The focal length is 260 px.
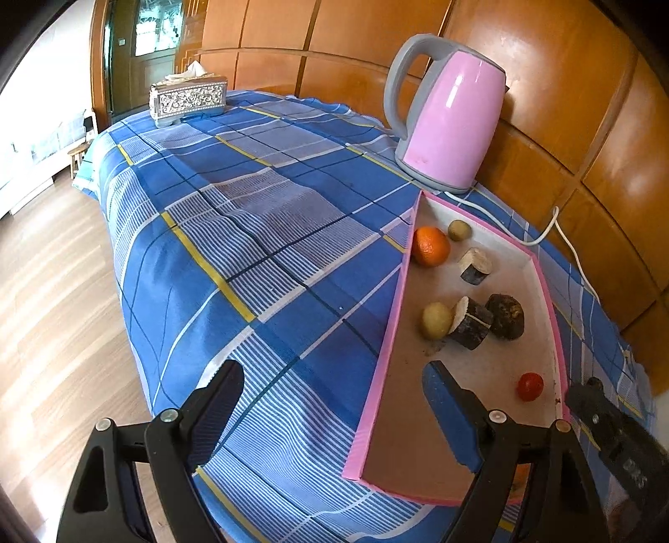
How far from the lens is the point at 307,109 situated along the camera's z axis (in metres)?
0.525

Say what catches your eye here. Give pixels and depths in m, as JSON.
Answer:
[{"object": "pink electric kettle", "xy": [448, 121], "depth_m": 0.282}, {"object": "dark lumpy fruit", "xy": [506, 316], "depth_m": 0.190}, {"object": "pink-rimmed tray", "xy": [387, 334], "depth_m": 0.159}, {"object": "red tomato", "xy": [530, 386], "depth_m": 0.153}, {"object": "patterned tissue box", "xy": [188, 100], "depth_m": 0.363}]

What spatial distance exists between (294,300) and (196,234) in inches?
4.36

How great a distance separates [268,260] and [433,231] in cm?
14.6

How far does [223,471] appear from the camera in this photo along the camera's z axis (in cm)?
12.9

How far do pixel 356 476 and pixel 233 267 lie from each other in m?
0.164

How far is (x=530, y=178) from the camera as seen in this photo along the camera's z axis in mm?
376

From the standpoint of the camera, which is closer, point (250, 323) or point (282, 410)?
point (282, 410)

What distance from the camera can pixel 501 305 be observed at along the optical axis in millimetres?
195

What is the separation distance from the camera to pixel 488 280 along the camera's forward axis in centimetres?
25.0

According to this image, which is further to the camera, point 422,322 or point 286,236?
point 286,236

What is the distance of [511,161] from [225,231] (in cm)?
54.4

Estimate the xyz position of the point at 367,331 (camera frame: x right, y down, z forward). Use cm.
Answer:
(2.5, 2.8, 18.0)

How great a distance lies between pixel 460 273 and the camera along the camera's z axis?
0.243m

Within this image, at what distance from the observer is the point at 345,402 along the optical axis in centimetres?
14.9

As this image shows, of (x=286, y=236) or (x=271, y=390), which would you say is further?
(x=286, y=236)

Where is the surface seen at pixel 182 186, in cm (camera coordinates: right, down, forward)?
(-17.4, -12.2, 24.3)

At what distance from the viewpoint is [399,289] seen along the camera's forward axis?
176 millimetres
